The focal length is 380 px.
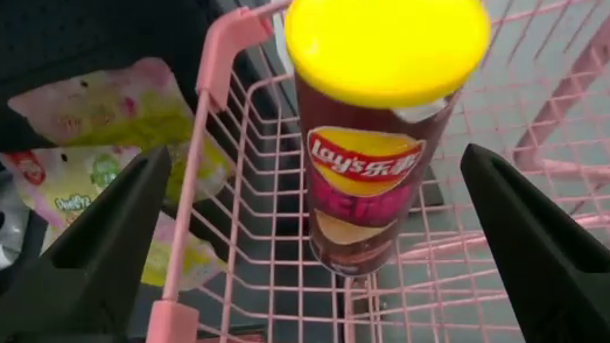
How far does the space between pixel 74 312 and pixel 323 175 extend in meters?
0.123

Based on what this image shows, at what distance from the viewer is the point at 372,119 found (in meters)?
0.127

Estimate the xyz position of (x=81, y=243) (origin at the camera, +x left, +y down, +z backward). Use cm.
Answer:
(4.9, 1.6, -8.1)

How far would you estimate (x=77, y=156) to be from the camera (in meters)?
0.308

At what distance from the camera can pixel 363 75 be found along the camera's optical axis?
0.388 ft

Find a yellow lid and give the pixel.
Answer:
(388, 33)

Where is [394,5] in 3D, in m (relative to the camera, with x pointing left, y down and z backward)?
(-0.030, -0.056, -0.129)

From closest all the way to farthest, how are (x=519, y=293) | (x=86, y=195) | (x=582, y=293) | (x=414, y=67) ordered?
(x=582, y=293)
(x=519, y=293)
(x=414, y=67)
(x=86, y=195)

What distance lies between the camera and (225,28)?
29.5 centimetres

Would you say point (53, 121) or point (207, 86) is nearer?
point (207, 86)

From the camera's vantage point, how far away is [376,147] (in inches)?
5.59

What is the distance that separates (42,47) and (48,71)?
0.119ft

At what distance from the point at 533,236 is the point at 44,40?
19.88 inches

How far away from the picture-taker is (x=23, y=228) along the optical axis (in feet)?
1.797

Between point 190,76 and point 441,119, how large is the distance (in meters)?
0.384

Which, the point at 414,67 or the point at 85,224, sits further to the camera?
the point at 414,67

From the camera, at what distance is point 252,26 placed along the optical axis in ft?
0.991

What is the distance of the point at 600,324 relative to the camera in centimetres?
7.0
